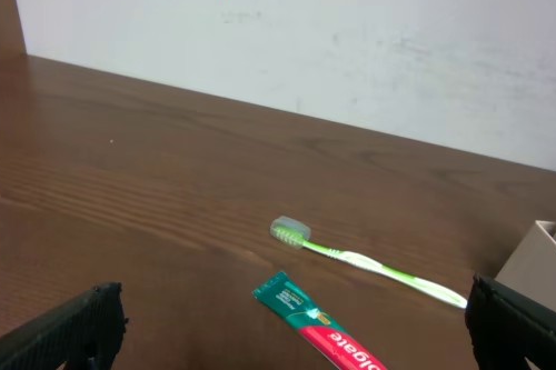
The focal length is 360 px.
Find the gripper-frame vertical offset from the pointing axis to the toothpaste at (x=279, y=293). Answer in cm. down by 14.5 cm
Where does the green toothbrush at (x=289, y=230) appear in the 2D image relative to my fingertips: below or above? above
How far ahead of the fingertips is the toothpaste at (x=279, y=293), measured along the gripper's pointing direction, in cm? ~14.6 cm
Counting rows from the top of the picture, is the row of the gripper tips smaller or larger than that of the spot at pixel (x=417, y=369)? smaller
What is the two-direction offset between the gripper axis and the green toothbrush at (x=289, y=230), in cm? right by 0.2 cm; down by 13.7 cm
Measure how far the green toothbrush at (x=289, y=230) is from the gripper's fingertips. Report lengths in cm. ~26.1 cm
